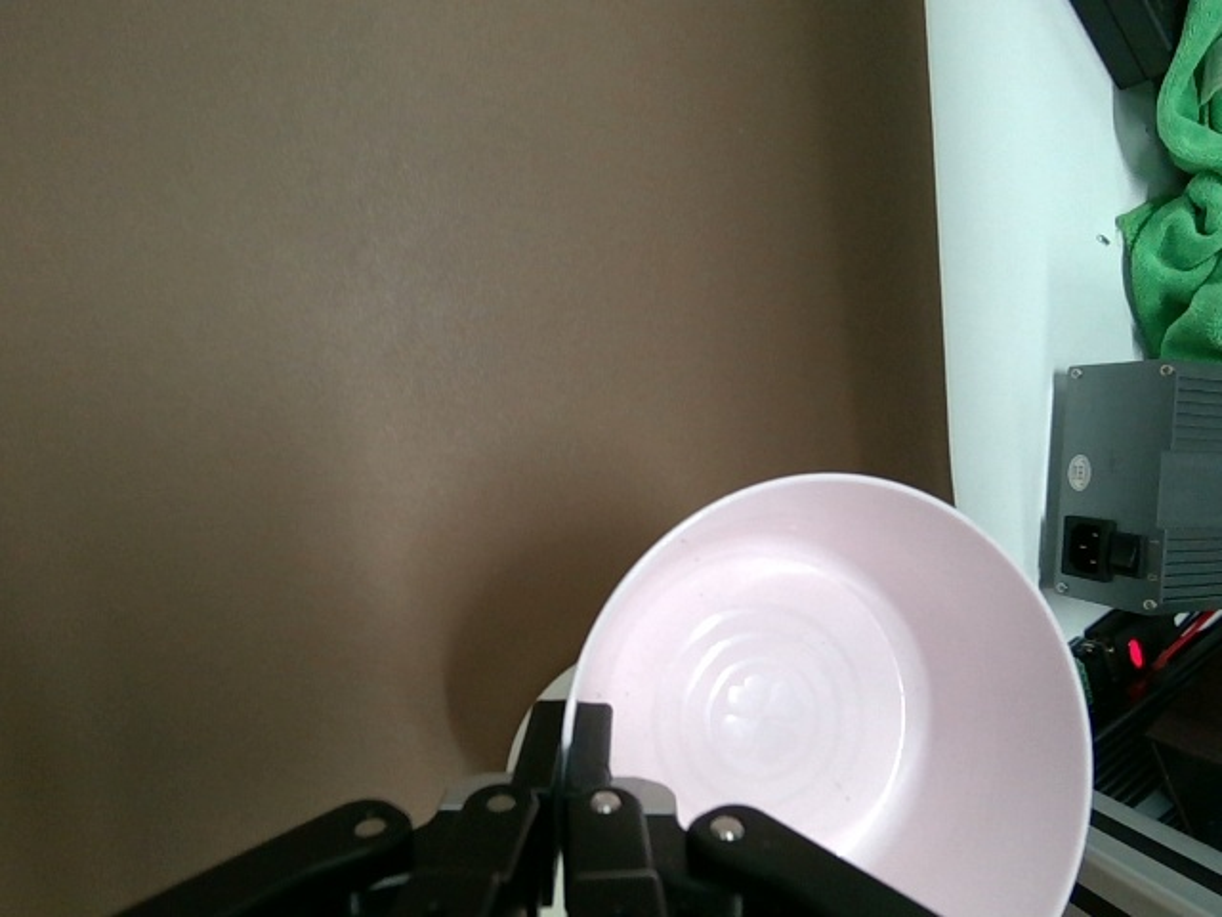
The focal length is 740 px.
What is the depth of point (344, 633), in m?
0.253
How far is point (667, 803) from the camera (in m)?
0.127
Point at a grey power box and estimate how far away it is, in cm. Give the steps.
Pixel: (1133, 490)
Edge pixels: (1130, 362), (1130, 610)
Size in the image = 610 - 362 = 248 px
Real size ≈ 11.8 cm
Depth = focal length × real size / size in the image = 740 × 11.8 / 248 = 35.2 cm
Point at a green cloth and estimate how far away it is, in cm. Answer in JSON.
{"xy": [1180, 249], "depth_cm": 38.3}
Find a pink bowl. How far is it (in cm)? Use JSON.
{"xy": [841, 696], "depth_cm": 20.7}
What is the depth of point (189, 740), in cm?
23.8
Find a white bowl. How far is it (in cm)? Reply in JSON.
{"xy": [764, 669], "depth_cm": 20.5}
